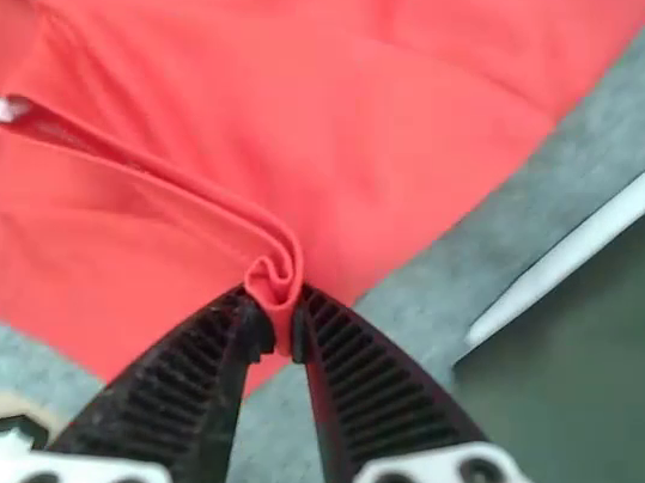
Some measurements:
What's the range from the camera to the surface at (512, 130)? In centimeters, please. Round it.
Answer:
17 cm
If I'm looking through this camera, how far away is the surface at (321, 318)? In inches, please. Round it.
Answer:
5 in
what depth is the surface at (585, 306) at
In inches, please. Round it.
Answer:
7 in
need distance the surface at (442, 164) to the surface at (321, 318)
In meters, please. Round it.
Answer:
0.08 m
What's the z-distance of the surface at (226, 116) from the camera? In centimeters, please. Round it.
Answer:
17 cm
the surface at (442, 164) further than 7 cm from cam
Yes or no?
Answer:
yes
